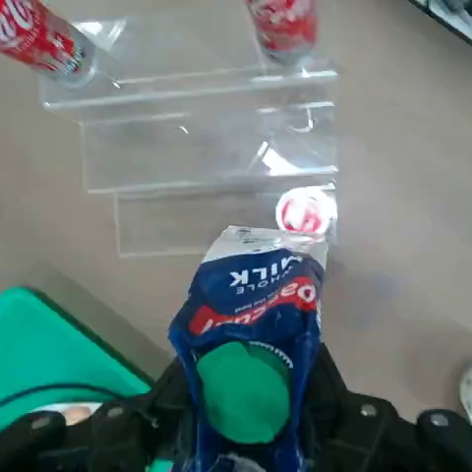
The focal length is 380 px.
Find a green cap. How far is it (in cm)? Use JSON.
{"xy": [245, 378], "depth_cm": 10.7}
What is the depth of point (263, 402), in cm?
10.7
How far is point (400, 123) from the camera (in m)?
0.483
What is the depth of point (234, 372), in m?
0.108
